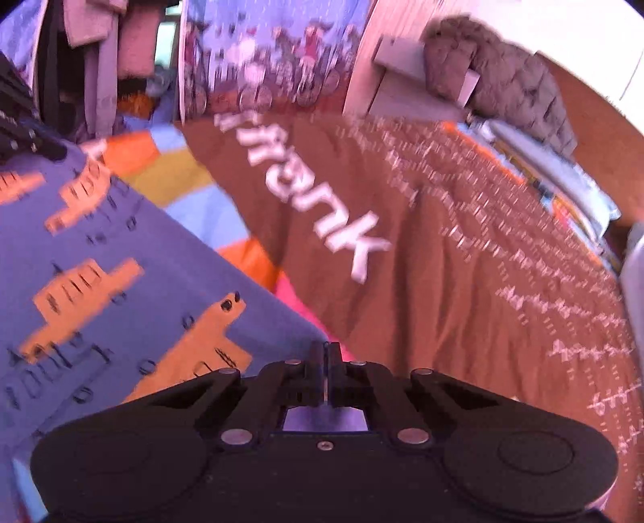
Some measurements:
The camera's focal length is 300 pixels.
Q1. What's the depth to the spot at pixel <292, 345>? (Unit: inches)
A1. About 6.2in

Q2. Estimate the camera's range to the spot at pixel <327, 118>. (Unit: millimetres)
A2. About 407mm

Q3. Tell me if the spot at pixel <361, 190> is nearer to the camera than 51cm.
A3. Yes

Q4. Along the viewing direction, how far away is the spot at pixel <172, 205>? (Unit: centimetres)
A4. About 21.6cm

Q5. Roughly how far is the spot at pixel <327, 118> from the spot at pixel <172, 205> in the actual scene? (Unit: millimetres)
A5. About 291mm

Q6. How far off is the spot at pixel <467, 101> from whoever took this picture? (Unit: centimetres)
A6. About 82.7cm

